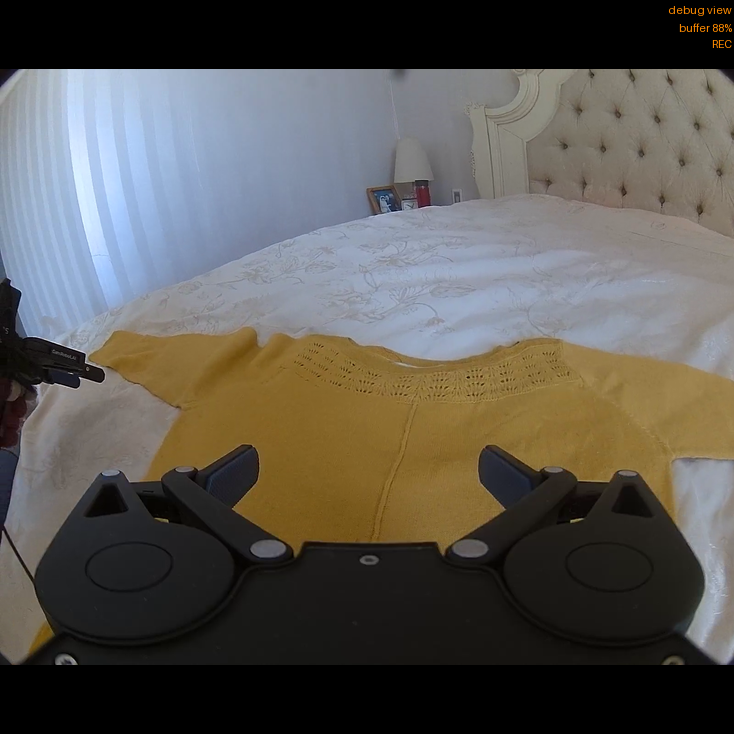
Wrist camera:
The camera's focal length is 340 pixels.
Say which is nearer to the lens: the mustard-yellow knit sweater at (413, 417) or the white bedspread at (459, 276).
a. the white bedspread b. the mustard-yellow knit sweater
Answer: b
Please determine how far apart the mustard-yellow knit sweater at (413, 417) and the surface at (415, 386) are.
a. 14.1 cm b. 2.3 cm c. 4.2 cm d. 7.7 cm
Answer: c
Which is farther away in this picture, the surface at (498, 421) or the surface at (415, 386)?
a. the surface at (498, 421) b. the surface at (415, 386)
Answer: b
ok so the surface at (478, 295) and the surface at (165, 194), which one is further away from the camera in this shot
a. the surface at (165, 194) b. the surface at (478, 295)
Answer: a
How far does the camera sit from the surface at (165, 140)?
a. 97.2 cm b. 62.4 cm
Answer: a
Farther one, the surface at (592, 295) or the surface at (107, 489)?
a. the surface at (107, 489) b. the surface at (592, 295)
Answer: b
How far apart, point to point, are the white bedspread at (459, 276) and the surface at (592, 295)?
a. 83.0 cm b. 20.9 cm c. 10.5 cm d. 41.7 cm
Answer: b
